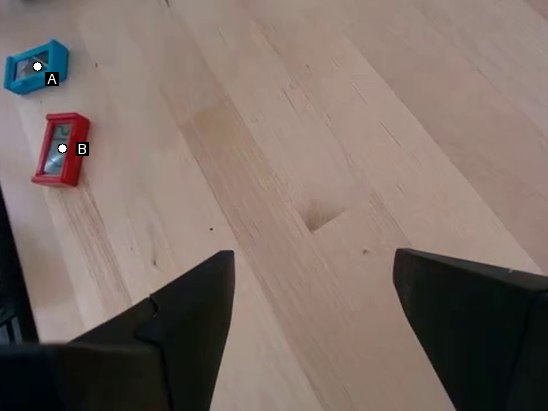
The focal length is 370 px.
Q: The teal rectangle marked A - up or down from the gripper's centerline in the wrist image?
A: Up.
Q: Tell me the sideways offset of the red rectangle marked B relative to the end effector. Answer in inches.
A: Left by 8.0 inches.
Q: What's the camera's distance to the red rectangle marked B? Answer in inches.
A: Roughly 12.5 inches.
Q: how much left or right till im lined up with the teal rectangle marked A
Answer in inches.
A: Left by 9.8 inches.
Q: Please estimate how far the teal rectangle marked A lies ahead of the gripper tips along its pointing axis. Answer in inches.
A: Roughly 11.0 inches.
